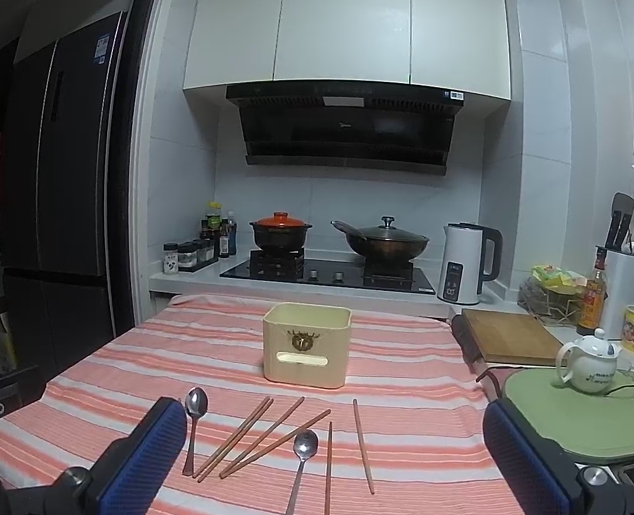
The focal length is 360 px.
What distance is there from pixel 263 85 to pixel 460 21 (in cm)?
79.1

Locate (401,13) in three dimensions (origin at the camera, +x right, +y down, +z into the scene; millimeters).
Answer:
(303, -936, 1109)

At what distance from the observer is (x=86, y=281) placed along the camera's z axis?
3.937ft

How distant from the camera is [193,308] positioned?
106.0cm

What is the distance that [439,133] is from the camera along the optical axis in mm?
1351

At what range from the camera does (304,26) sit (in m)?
1.173

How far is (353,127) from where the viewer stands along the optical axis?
4.627 feet

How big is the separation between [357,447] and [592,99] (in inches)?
46.43

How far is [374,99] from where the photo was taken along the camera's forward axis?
1.241m

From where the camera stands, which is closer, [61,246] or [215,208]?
[61,246]

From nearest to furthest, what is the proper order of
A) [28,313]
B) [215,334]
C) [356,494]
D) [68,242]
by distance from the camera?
[356,494], [215,334], [68,242], [28,313]

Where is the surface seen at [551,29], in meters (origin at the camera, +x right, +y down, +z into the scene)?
(0.827, -0.865, 0.909)

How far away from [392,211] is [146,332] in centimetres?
115.8

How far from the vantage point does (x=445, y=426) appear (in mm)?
522

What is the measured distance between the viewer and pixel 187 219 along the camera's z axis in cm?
146.1

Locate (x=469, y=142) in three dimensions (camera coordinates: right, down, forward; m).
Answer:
(0.693, -0.544, 1.499)

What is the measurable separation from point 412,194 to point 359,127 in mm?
397

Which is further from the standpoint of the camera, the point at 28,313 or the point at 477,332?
the point at 28,313

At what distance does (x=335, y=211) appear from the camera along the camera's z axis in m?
1.649

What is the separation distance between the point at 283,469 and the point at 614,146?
4.036 feet

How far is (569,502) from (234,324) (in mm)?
953

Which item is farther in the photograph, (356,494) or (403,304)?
(403,304)

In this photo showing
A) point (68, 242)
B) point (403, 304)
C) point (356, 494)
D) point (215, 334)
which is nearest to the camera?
point (356, 494)
